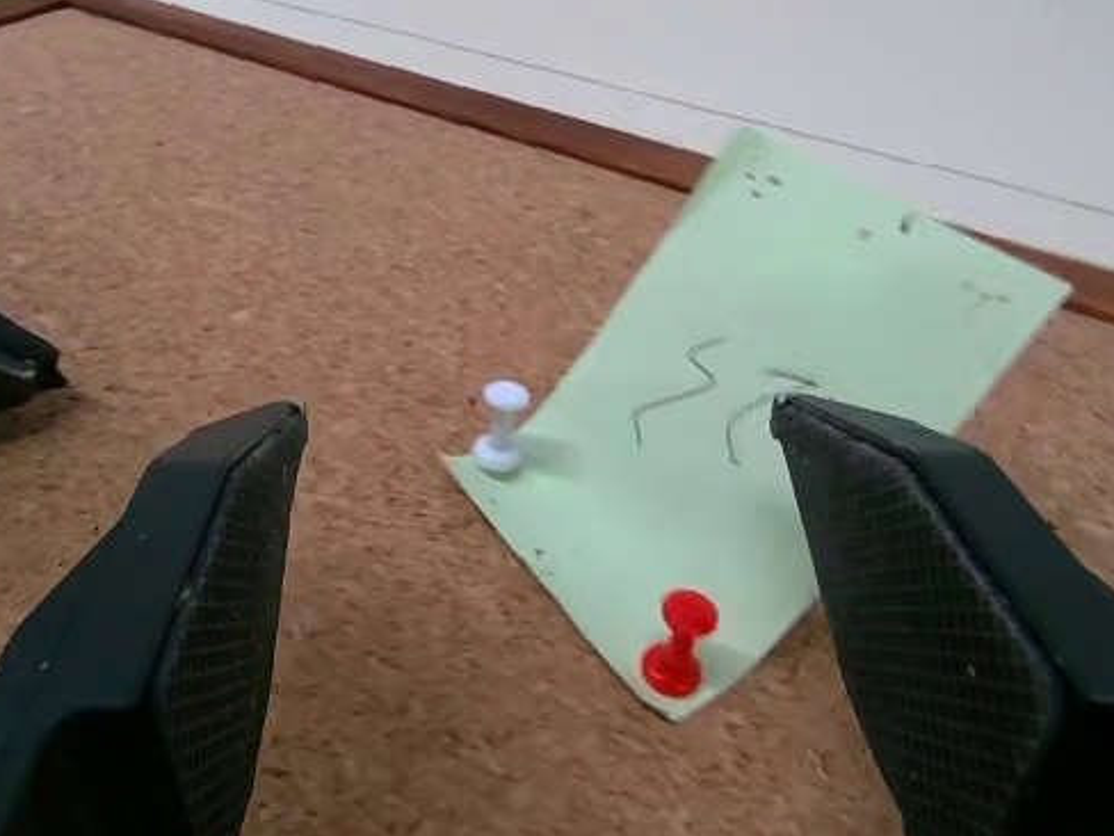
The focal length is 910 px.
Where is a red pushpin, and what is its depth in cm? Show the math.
Location: (679, 645)
Endpoints: (664, 696), (693, 590)
Apparent size = √((693 - 664)² + (696 - 590)²) = 110 px
True size ≈ 1.4 cm
Distance = focal length · true size / apparent size = 910 · 1.4 / 110 = 11.6 cm
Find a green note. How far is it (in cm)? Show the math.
Location: (804, 373)
Endpoints: (564, 608), (916, 209)
Apparent size = √((916 - 564)² + (608 - 209)²) = 532 px
True size ≈ 7.2 cm
Distance = focal length · true size / apparent size = 910 · 7.2 / 532 = 12.3 cm
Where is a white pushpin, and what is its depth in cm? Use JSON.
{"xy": [505, 423], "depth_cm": 13.3}
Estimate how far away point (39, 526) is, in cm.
12.8
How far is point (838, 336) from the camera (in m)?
0.122
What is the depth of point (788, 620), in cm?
11.7
